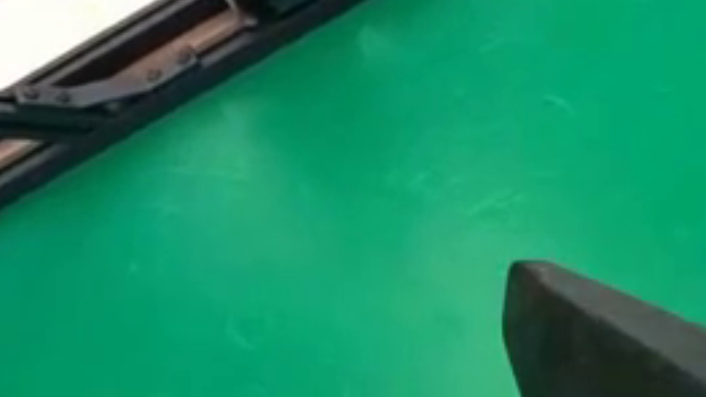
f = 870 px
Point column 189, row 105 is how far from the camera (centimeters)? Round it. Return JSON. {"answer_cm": 51}
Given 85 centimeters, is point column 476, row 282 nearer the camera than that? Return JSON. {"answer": true}
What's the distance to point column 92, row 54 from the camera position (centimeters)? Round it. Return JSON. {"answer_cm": 52}
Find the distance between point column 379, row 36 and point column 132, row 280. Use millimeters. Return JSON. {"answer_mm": 199}
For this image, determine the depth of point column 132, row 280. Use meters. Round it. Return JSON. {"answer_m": 0.46}
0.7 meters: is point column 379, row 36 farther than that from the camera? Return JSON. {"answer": false}
